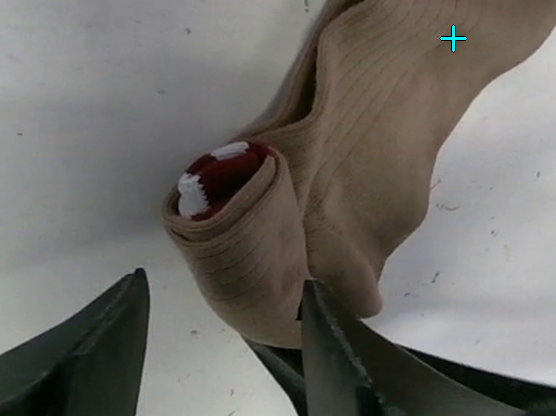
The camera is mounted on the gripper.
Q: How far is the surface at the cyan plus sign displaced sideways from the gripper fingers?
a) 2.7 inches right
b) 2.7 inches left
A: a) 2.7 inches right
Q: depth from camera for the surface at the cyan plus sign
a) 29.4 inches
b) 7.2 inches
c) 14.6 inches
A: b) 7.2 inches
